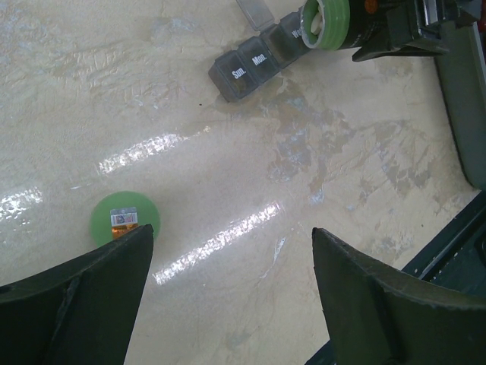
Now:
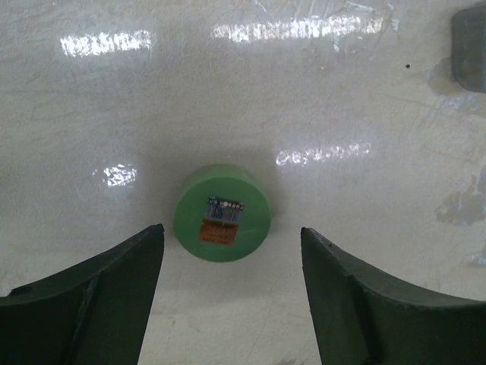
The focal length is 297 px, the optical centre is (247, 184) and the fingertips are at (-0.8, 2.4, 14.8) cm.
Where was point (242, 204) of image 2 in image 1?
[135, 207]
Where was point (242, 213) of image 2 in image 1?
[137, 213]
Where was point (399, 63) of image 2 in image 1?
[195, 104]
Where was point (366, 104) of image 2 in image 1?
[188, 130]
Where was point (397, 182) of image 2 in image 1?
[232, 168]
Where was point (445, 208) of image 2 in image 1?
[271, 174]
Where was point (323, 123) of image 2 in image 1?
[169, 149]
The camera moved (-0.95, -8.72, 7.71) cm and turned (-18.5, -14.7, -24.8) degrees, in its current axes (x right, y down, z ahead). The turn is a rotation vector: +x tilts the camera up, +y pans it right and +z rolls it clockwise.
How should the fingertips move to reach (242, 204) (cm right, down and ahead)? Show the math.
Same point in image 1: (135, 207)
Lens distortion: small
Without the rotation = (135, 207) rotated by (18.5, 14.7, 24.8) degrees = (232, 80)
Shift in y = 80 - 204 = -124 px
Pixels from centre = 80 - 184 = -104 px
Depth = (focal length * move down - pixels from centre * move ahead) / shift = (297 * (-8.72) - (-104) * 7.71) / (-124) = (-2589.84 - (-801.84)) / (-124) = -1788 / (-124) = 14.4 cm
Right of the camera = (x - centre x) * depth / focal length = (242 - 247) * 14.4 / 297 = -0.2 cm
Down from the camera = (y - centre y) * depth / focal length = (204 - 184) * 14.4 / 297 = 1.0 cm
Offset = (right, down, depth) - fingertips = (-0.2, 1.0, 14.4) - (-0.8, 2.4, 14.8) = (0.6, -1.4, -0.4) cm
Between the fingers? maybe
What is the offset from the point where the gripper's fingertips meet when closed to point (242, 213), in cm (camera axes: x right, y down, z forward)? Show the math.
Same point in image 1: (137, 213)
Lens distortion: small
Without the rotation = (137, 213) rotated by (18.5, 14.7, 24.8) degrees = (232, 87)
Shift in y = 87 - 213 = -126 px
Pixels from centre = 87 - 184 = -97 px
Depth = (focal length * move down - pixels from centre * move ahead) / shift = (297 * (-8.72) - (-97) * 7.71) / (-126) = (-2589.84 - (-747.87)) / (-126) = -1841.97 / (-126) = 14.6 cm
Right of the camera = (x - centre x) * depth / focal length = (242 - 247) * 14.6 / 297 = -0.2 cm
Down from the camera = (y - centre y) * depth / focal length = (213 - 184) * 14.6 / 297 = 1.4 cm
Offset = (right, down, depth) - fingertips = (-0.2, 1.4, 14.6) - (-0.8, 2.4, 14.8) = (0.6, -1.0, -0.2) cm
Between the fingers? maybe
